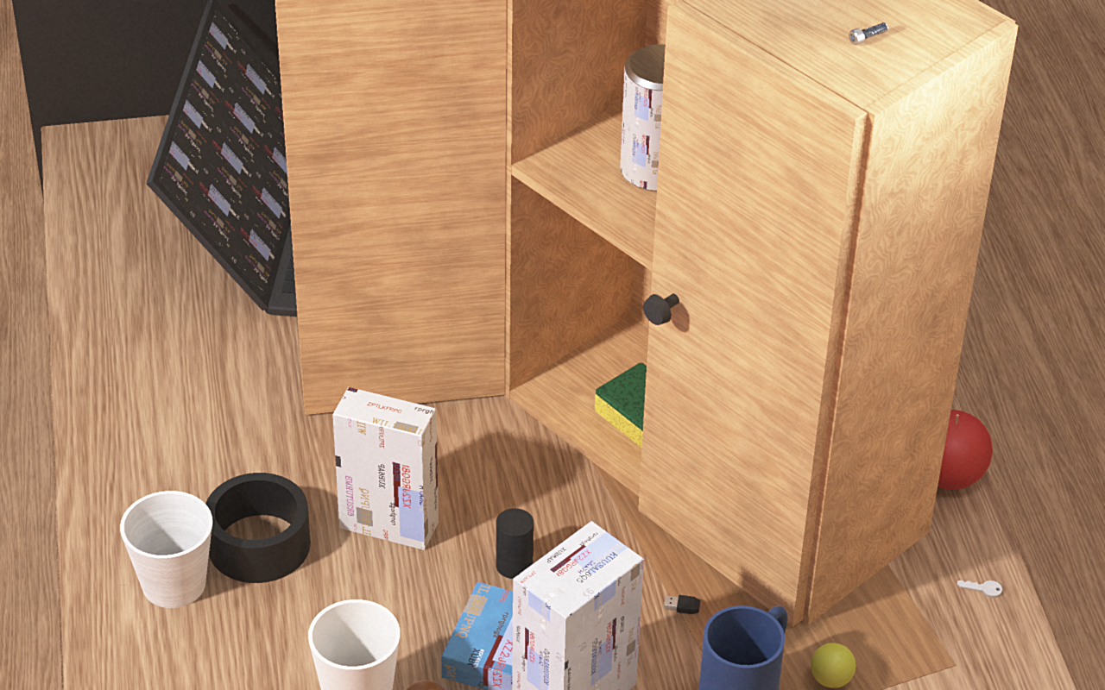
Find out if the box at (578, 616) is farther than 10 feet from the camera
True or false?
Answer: false
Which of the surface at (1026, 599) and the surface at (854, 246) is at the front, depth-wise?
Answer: surface at (854, 246)
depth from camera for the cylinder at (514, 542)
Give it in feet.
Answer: 7.6
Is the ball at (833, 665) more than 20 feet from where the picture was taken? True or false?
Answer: false
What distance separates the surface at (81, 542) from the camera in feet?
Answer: 7.8
